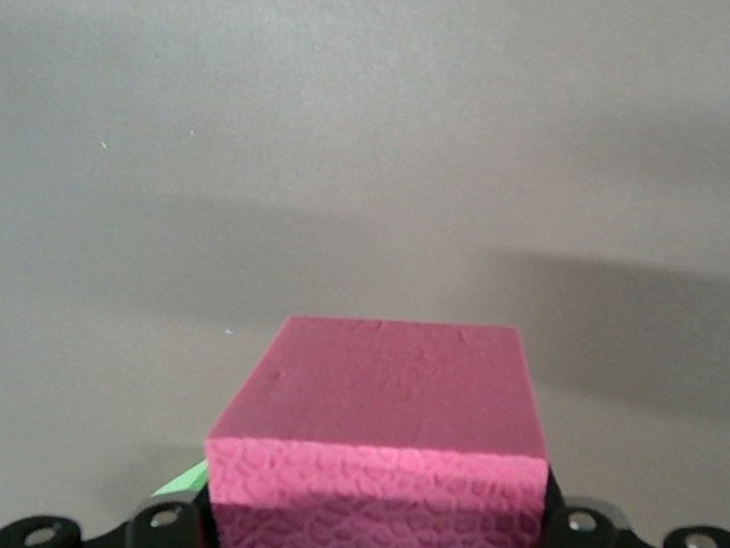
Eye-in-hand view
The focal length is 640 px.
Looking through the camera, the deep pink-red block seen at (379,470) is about 115 mm away.
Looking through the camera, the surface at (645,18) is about 252 mm away.
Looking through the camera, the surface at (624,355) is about 295 mm away.
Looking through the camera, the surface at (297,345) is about 156 mm away.
